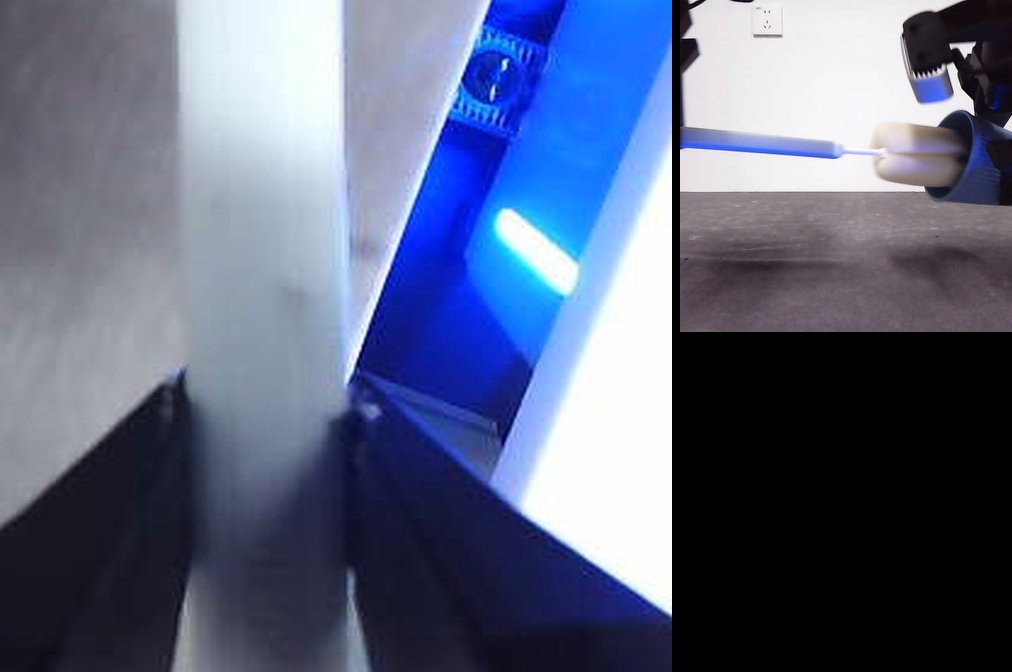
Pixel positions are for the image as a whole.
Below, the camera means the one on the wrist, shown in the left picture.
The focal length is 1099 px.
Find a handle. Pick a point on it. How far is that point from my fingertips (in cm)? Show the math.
Where the fingertips would meet: pixel (276, 456), depth ≈ 12.3 cm
Handle: pixel (255, 93), depth ≈ 11.3 cm
Ahead = object depth - fingertip depth = 11.3 - 12.3 = -1.0 cm
Right of the fingertips ≈ -0.2 cm
Down from the fingertips ≈ -4.0 cm
Straight-line distance = √(ahead² + right² + down²) = √((-1.0)² + (-0.2)² + (-4.0)²) = 4.1 cm
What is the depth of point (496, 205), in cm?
85.1
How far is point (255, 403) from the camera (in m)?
0.115
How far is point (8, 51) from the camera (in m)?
0.236
